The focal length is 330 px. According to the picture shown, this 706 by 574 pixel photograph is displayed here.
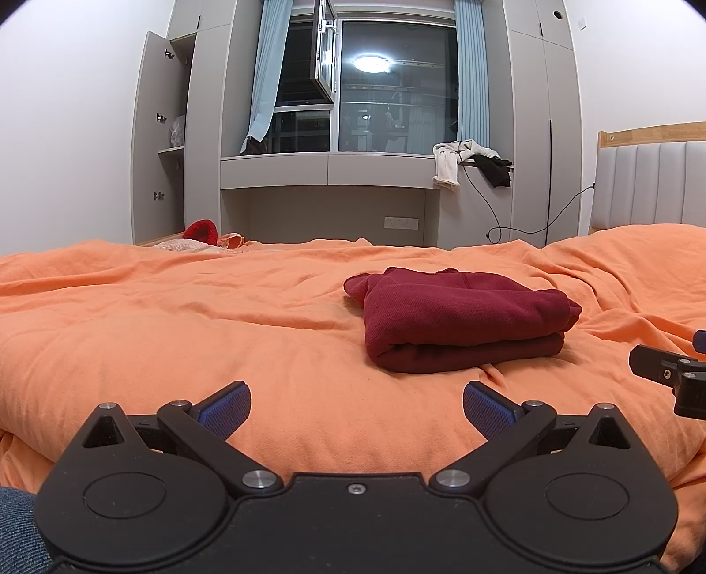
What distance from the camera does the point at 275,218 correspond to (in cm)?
245.4

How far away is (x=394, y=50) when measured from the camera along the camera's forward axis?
2267mm

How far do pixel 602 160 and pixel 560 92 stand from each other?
80.5 cm

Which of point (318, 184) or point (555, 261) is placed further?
point (318, 184)

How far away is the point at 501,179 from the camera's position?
1.784 m

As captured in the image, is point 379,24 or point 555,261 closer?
point 555,261

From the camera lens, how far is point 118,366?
0.199 metres

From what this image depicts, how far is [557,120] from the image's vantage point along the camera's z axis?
5.438 ft

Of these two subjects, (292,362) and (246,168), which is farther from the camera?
(246,168)

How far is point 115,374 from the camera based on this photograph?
190 millimetres

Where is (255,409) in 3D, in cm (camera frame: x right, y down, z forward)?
(-7.1, 7.2, 21.1)

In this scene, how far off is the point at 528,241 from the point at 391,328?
2009 mm

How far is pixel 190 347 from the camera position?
0.256 meters

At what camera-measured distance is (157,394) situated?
0.601 ft

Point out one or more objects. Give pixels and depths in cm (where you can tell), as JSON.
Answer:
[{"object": "dark red garment", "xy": [463, 318], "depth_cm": 26.8}, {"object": "open cabinet", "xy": [163, 133], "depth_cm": 182.4}, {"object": "padded headboard", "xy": [649, 186]}, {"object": "hanging cable", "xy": [499, 221]}, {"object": "orange bedspread", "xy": [177, 318]}]

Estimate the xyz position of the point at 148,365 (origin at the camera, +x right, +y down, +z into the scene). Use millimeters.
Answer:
(-160, 45, 210)

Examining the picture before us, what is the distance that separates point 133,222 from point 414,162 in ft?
5.982

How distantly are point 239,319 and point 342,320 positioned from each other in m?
0.121
